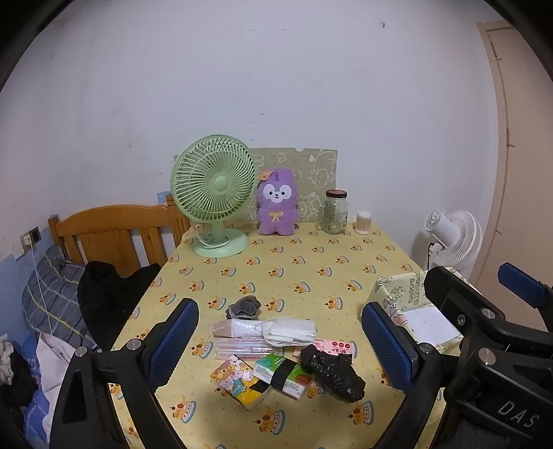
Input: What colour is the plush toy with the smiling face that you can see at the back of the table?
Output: The plush toy is purple.
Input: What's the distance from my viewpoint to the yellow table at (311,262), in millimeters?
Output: Approximately 547 mm
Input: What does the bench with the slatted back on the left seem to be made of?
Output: Brown wood
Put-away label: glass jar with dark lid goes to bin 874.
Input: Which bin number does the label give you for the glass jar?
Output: The label says the glass jar goes to bin 874.
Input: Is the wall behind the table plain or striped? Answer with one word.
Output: Plain
